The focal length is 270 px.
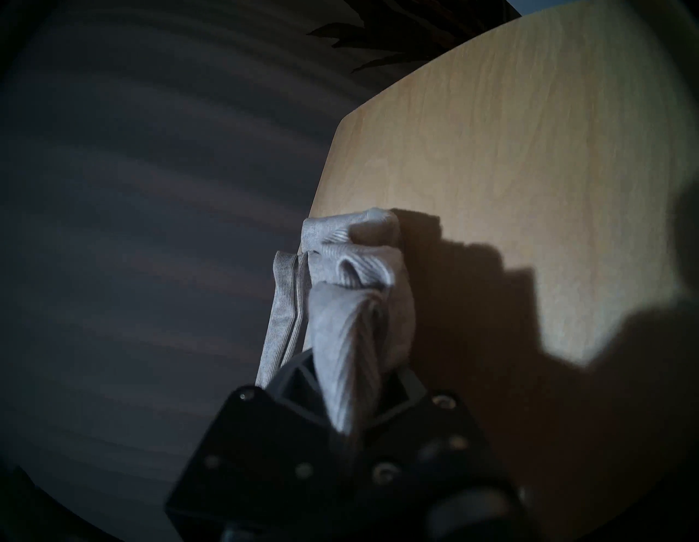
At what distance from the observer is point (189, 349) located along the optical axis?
79.1cm

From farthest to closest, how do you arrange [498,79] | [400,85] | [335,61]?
[335,61] > [400,85] > [498,79]

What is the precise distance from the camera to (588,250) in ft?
0.23

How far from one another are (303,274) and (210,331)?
0.71 m

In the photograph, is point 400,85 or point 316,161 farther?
point 316,161

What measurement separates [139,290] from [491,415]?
2.922 feet

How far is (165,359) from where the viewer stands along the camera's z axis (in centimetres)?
76.8

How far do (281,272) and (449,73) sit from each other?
0.639 feet

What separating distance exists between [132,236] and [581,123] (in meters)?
0.89

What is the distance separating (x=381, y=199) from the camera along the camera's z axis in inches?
7.45

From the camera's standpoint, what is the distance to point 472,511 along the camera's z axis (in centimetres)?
4.0

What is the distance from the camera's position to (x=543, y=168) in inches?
3.45

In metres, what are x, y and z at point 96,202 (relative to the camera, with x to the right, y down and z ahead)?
(-0.677, -0.182, 0.608)

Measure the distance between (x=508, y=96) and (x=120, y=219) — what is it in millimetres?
875

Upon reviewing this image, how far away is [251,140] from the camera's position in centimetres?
73.1

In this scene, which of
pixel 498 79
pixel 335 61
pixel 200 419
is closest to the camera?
pixel 498 79

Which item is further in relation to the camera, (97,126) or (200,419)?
(200,419)

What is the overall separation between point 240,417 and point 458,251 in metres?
0.10

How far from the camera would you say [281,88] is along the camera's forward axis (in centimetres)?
72.7

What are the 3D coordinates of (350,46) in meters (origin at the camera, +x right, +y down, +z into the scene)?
(0.014, -0.621, 0.665)

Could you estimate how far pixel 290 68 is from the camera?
28.41 inches

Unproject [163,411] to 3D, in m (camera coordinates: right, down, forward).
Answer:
(-0.620, 0.486, 0.801)
